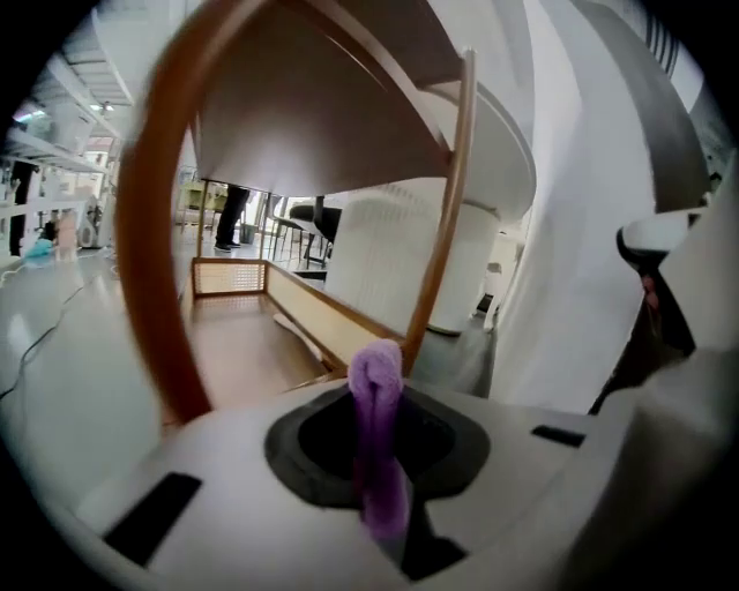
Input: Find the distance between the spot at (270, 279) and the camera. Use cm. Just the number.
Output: 57.7
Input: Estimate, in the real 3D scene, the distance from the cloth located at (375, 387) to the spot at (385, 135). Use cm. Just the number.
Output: 24.0
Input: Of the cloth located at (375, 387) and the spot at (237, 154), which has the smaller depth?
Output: cloth located at (375, 387)
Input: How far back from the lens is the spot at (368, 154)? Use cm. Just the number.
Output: 19.6
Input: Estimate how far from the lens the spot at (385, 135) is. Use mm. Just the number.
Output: 155
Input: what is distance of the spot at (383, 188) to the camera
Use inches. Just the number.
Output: 12.0
